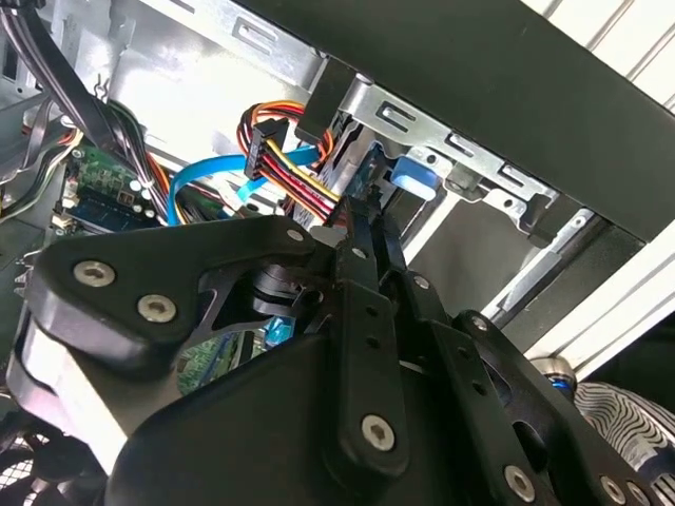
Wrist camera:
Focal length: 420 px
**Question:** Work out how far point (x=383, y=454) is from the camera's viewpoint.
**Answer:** Approximately 6.0 centimeters.

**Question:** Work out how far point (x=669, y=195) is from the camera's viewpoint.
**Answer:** Approximately 13.9 centimeters.

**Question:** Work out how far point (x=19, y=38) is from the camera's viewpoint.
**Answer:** Approximately 14.9 centimeters.

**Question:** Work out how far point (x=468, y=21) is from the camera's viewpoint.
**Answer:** Approximately 10.9 centimeters.

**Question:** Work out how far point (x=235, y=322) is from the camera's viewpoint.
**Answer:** Approximately 10.3 centimeters.

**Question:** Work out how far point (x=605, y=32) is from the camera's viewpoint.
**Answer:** Approximately 27.3 centimeters.

